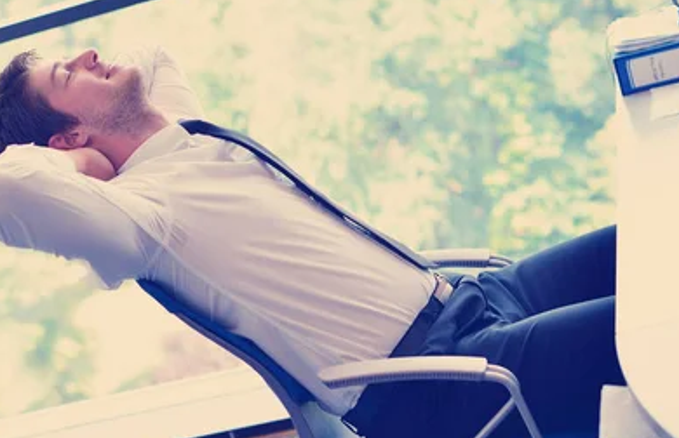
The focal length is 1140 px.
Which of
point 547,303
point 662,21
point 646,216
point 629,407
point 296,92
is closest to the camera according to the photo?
point 629,407

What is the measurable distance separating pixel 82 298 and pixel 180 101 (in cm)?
127

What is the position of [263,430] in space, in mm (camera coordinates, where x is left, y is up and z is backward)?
(211, -589, -3172)

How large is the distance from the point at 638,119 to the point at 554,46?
1.05 m

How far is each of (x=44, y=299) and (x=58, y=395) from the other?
30cm

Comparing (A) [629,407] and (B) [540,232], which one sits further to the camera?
(B) [540,232]

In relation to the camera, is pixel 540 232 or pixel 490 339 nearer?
pixel 490 339

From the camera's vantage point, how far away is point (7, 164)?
171cm

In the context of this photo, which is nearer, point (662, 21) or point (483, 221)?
point (662, 21)

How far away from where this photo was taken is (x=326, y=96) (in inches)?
128

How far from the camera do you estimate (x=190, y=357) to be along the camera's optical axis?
3.42 meters

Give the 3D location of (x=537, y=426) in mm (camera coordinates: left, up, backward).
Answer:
(-287, -302, -1649)

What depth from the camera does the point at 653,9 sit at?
264 centimetres

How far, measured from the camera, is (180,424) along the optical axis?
127 inches

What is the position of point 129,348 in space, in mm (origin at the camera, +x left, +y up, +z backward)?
(635, -393, -3452)

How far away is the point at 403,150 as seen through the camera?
327 centimetres

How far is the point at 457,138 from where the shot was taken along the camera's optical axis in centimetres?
324

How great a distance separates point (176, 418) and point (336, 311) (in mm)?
1525

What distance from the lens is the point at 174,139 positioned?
202cm

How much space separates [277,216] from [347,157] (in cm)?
139

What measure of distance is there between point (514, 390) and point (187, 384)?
1923 millimetres

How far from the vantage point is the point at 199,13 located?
3.12 m

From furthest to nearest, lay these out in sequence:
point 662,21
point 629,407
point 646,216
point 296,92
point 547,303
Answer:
point 296,92, point 662,21, point 547,303, point 646,216, point 629,407
